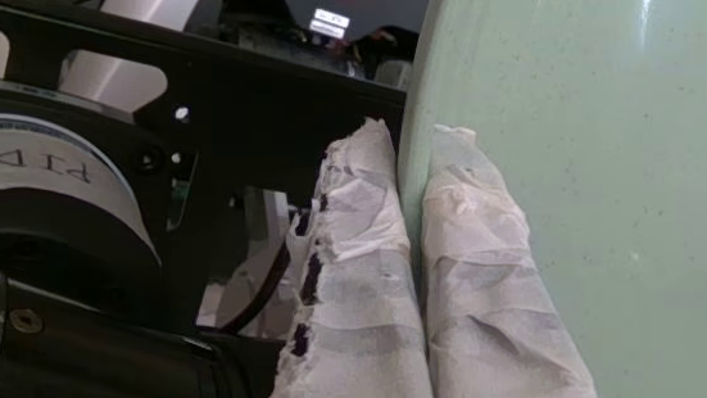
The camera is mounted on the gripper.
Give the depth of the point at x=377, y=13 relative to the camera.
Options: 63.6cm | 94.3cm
94.3cm

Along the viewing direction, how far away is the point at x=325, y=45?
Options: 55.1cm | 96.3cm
96.3cm

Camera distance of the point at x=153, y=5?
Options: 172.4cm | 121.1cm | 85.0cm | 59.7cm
85.0cm

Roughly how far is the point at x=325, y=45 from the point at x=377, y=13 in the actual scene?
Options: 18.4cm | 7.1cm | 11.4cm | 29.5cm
7.1cm

